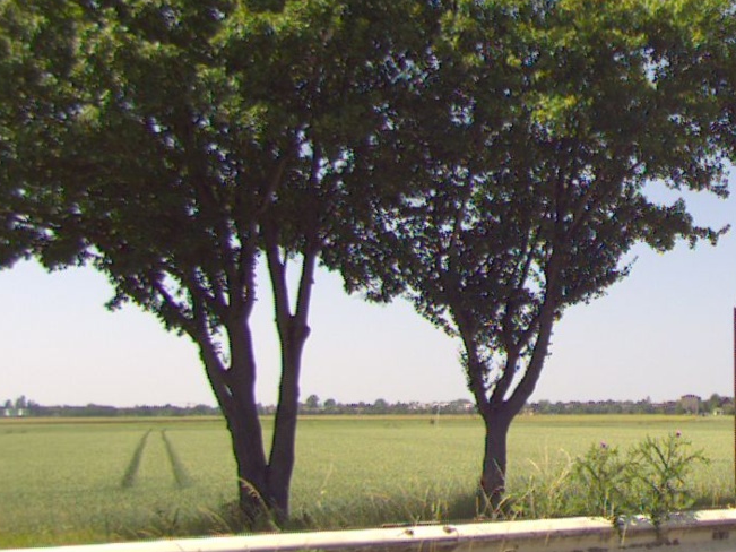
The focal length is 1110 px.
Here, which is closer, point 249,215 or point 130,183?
point 249,215

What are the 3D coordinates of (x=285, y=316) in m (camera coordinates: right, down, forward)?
(-1.41, 0.73, 21.16)

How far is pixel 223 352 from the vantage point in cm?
2098

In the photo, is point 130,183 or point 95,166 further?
point 130,183

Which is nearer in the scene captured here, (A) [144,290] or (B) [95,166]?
(B) [95,166]

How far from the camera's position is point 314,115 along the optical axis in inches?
642

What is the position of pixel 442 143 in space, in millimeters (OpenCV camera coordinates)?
(1260, -2071, 18579)

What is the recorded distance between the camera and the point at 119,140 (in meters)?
17.9

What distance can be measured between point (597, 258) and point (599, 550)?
1504cm

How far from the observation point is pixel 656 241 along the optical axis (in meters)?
24.5

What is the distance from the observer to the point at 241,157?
63.0 feet

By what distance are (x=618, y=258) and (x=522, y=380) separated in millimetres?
2815

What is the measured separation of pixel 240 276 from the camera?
67.0 feet

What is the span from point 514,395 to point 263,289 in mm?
4857

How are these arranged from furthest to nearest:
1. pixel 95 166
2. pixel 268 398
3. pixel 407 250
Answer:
pixel 407 250 > pixel 268 398 > pixel 95 166

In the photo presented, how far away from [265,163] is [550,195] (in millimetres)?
5054

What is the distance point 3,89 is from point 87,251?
4.76m

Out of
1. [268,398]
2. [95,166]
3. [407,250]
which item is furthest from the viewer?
[407,250]

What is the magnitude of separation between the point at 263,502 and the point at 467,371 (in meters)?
4.11

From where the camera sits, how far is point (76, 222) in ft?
65.5

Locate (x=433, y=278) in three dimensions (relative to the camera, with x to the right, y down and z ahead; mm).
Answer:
(1210, 49, 20390)

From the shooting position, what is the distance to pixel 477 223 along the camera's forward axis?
2002cm

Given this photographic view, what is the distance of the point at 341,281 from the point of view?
81.0 ft
